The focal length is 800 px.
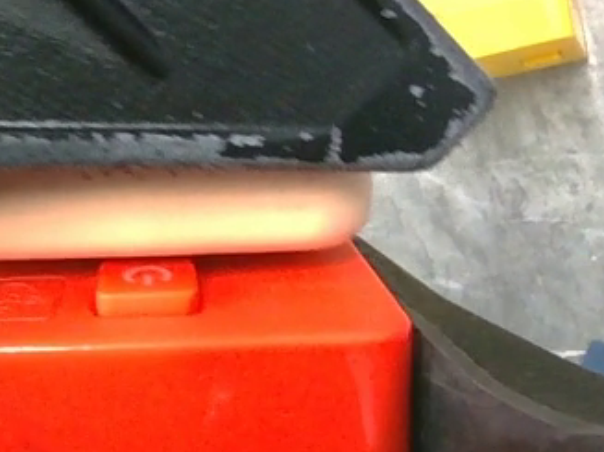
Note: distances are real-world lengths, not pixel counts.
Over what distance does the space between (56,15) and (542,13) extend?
21.4 cm

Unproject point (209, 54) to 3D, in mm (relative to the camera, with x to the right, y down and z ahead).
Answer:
(-10, -18, 82)

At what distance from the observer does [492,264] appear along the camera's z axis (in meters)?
0.33

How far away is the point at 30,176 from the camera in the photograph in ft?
0.29

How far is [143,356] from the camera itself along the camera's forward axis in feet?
0.28

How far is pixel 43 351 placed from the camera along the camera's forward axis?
8.4 centimetres

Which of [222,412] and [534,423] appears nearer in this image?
[534,423]

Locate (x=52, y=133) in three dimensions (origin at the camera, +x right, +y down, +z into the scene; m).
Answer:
(-0.025, -0.009, 0.079)

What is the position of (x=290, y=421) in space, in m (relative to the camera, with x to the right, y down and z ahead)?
(-0.002, 0.021, 0.090)

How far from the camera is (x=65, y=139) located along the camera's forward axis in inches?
3.10

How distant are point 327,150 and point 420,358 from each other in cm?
2.6

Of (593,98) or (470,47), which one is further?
(593,98)

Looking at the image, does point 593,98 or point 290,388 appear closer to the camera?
point 290,388

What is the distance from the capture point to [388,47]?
86 mm

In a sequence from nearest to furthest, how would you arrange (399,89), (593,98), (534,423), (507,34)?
(534,423), (399,89), (507,34), (593,98)

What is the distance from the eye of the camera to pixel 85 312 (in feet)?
0.29

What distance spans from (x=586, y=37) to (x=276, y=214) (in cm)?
25.3

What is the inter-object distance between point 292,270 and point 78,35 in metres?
0.04

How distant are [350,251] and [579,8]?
223 mm

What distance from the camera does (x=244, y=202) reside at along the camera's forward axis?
0.303ft

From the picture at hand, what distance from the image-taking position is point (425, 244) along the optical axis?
1.115 feet

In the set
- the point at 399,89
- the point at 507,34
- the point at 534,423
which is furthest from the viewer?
the point at 507,34
